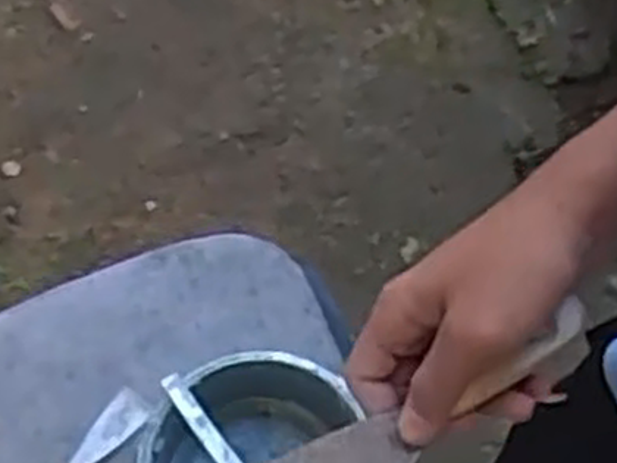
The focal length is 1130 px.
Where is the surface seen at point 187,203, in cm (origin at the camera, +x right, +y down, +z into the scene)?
(-17.0, -3.9, 158.5)

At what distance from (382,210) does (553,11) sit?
0.397 metres

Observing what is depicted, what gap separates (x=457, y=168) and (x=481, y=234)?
114.2cm

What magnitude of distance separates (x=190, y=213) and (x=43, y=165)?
22.5cm

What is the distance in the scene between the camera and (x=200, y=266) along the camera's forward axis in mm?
1086

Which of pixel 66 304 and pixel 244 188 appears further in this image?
pixel 244 188

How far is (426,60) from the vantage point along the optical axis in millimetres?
1647

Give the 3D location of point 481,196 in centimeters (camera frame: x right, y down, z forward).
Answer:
(24.4, -5.0, 161.6)

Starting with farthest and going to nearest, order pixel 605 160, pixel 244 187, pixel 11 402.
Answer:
pixel 244 187 → pixel 11 402 → pixel 605 160

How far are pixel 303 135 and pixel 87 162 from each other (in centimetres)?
30.9

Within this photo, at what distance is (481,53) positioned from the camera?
1.649 metres

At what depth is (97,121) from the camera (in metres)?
1.628

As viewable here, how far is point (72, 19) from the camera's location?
1.676 meters

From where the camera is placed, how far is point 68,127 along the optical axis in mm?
1623

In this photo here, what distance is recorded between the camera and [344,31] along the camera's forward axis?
5.476 feet

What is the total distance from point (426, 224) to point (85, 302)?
2.090ft

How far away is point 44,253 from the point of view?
5.098ft

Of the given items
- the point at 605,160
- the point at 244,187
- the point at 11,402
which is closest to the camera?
the point at 605,160

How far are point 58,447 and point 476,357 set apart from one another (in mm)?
640

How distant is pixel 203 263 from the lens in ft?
3.566

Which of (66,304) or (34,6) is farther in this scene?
(34,6)

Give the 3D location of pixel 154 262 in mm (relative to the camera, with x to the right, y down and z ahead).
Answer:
(-148, 30, 1093)
